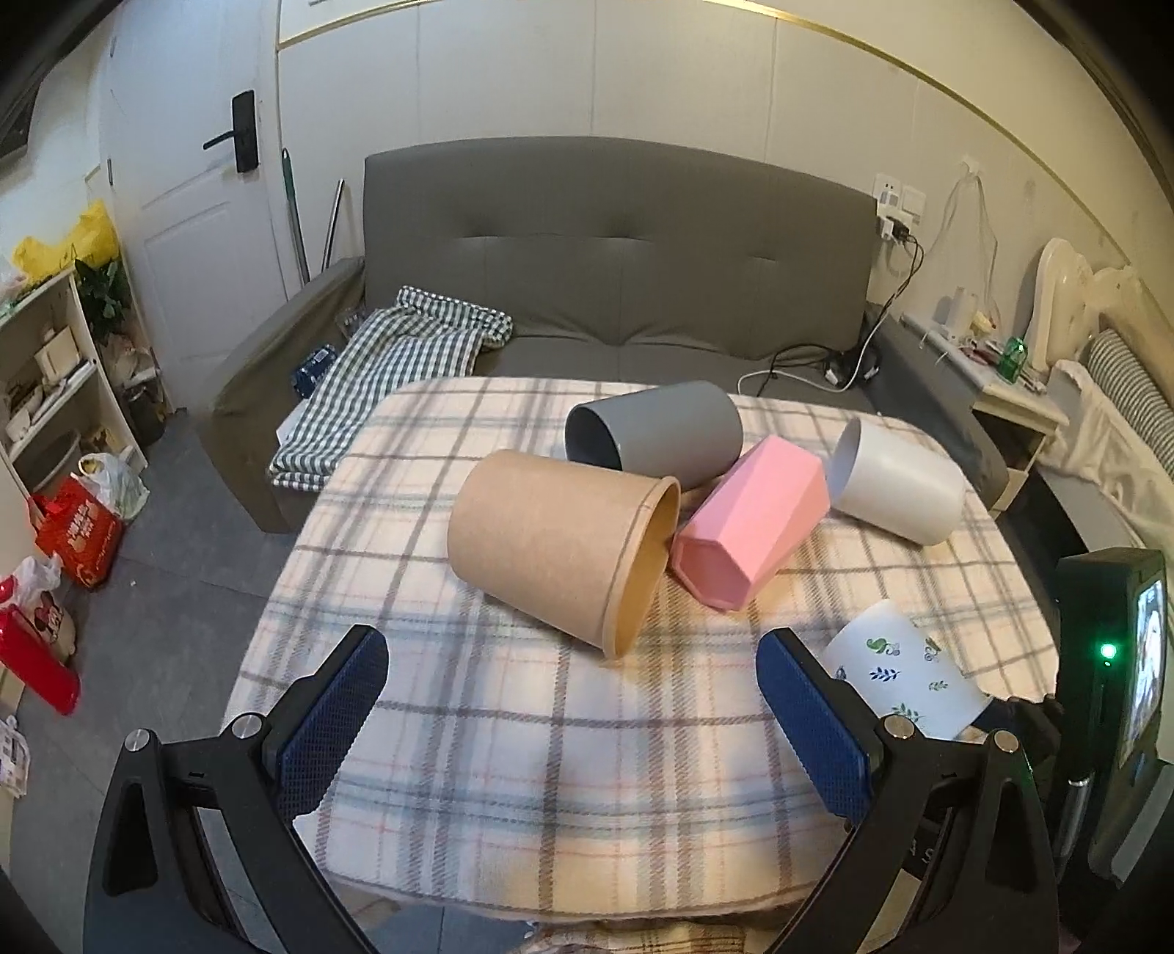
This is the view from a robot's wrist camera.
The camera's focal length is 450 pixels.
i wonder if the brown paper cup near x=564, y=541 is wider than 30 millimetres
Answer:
yes
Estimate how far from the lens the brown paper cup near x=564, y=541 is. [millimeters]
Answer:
175 millimetres
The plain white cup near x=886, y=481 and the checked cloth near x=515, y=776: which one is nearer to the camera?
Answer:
the checked cloth
